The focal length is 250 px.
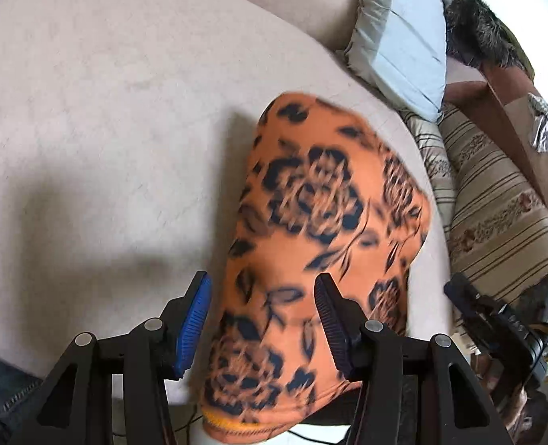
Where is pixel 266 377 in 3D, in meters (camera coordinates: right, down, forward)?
(-0.004, 0.104, 0.141)

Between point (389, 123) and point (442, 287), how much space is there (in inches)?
15.94

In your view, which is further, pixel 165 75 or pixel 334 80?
pixel 334 80

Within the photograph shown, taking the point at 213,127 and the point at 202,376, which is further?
the point at 213,127

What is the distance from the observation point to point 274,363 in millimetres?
145

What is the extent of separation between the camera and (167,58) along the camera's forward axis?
0.221 m

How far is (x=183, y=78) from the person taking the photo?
0.228 meters

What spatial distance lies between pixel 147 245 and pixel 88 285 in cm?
5.6

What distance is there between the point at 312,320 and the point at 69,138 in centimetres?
23.7

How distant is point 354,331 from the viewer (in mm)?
76

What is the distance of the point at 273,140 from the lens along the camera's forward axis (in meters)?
0.190

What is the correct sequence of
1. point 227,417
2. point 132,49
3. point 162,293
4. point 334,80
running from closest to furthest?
point 227,417 < point 162,293 < point 132,49 < point 334,80

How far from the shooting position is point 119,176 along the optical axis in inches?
6.50

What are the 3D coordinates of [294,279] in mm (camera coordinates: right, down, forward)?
(14, 37, 159)

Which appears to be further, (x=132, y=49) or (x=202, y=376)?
(x=132, y=49)

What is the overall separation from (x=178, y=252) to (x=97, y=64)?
21.6 cm

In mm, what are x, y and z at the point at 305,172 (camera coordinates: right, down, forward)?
(23, -36, 175)

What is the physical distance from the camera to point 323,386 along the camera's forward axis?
6.45 inches

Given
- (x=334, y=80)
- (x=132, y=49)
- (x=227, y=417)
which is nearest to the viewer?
(x=227, y=417)

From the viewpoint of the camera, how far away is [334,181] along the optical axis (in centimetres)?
17.6

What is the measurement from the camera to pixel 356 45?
43.9cm

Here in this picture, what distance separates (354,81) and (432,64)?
280mm

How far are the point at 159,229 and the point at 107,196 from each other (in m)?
0.049
